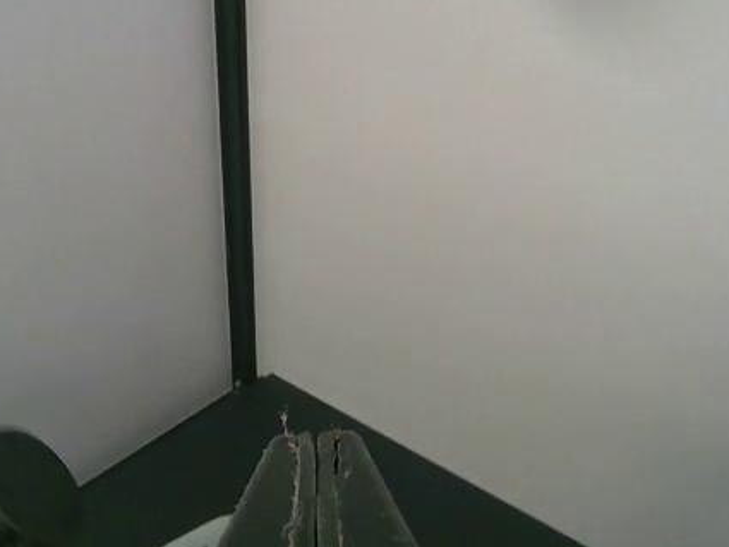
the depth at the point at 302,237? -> 91.2 centimeters
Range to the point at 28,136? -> 67.3 centimeters
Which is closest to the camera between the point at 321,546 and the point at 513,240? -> The point at 321,546
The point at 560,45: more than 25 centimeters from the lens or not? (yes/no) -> Yes
